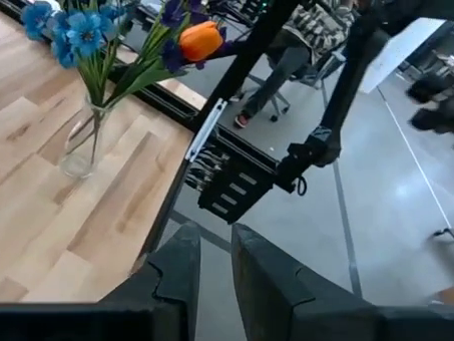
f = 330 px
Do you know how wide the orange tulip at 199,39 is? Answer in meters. roughly 0.044 m
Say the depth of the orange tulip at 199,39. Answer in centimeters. roughly 34.9 cm
